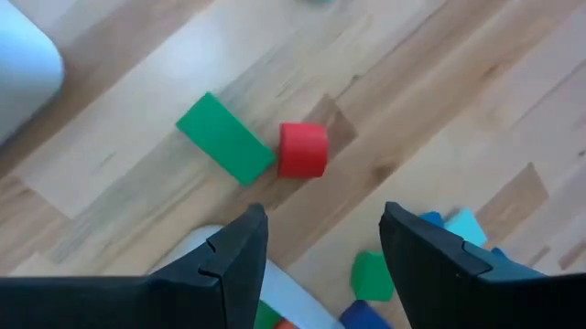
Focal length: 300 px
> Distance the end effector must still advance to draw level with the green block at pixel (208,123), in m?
0.085 m or so.
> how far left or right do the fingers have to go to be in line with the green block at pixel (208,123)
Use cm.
About 6.5 cm to the left, I think.
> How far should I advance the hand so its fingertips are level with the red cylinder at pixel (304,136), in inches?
The red cylinder at pixel (304,136) is 3.7 in ahead.
